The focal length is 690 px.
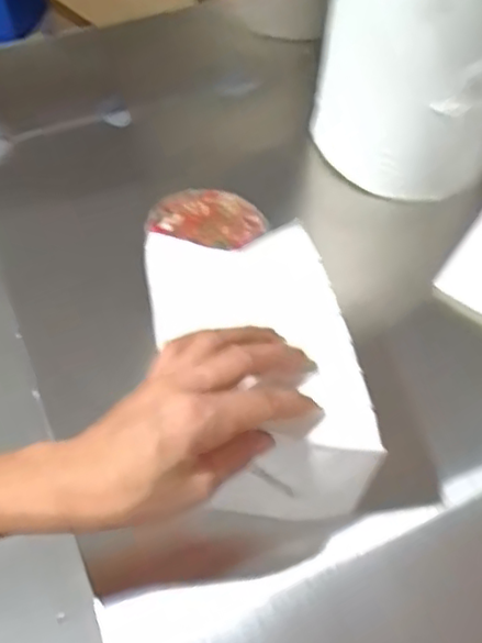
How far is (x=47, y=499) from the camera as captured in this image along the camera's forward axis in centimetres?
34.3

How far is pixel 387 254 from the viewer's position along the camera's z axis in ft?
2.641

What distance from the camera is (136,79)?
0.718 meters

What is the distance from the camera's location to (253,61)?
74.8cm

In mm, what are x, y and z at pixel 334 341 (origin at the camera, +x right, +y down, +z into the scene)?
(59, 13, 433)

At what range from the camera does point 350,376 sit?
42.0 centimetres

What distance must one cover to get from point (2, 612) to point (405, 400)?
798mm

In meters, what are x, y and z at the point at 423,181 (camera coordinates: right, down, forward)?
(0.167, -0.127, 0.633)

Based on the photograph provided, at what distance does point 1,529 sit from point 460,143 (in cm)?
46.2

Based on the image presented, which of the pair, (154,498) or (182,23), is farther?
(182,23)

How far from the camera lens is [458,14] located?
0.494m

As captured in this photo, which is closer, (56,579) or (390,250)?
(390,250)

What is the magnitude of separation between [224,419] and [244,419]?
11mm

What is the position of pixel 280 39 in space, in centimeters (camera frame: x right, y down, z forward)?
(4.2, -29.6, 73.9)

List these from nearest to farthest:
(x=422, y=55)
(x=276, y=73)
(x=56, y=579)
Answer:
(x=422, y=55)
(x=276, y=73)
(x=56, y=579)

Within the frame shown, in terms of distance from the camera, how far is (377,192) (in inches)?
26.68

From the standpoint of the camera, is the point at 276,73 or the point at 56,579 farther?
the point at 56,579

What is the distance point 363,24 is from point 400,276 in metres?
0.331

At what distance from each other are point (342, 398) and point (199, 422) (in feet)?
0.355

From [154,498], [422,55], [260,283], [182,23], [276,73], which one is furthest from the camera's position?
[276,73]

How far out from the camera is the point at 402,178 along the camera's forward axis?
643 mm

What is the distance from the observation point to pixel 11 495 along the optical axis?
343mm

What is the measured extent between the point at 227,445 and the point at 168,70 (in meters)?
0.477
